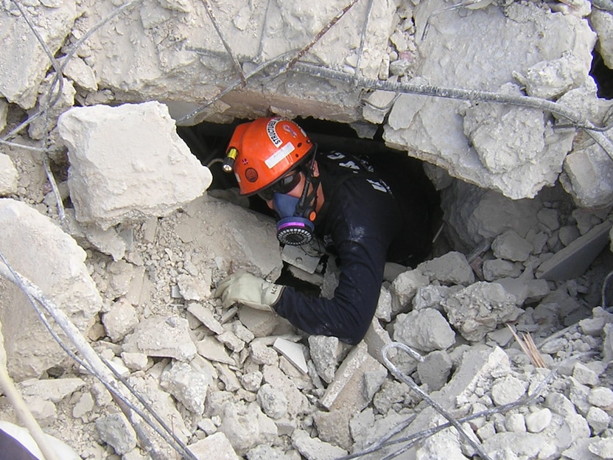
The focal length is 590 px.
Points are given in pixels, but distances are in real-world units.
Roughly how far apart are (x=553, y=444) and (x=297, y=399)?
1.33 m

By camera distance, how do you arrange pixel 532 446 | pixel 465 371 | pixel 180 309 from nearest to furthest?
pixel 532 446
pixel 465 371
pixel 180 309

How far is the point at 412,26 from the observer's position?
3093 millimetres

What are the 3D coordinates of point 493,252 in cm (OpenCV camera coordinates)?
(116, 14, 367)

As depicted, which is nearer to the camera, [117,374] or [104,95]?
[117,374]

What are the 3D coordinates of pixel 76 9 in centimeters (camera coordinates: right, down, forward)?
(-113, -109, 293)

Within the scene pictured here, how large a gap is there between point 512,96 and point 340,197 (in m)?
1.27

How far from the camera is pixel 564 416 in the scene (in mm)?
2415

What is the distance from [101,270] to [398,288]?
169 cm

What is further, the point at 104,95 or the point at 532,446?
the point at 104,95

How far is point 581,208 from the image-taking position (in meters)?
3.31

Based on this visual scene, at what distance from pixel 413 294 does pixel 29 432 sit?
2154 mm

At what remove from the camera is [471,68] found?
3006 millimetres

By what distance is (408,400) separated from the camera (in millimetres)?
3040

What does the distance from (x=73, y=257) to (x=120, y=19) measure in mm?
1247

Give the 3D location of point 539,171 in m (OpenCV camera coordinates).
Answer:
(1.18, -0.30, 3.00)

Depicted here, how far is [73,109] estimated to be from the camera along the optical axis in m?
2.69

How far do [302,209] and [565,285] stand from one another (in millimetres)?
1607

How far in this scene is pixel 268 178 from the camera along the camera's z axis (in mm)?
3605

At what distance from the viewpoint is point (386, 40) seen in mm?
3040

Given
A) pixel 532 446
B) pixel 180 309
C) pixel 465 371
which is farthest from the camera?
pixel 180 309

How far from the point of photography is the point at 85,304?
2.66 metres

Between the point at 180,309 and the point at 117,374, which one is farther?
the point at 180,309
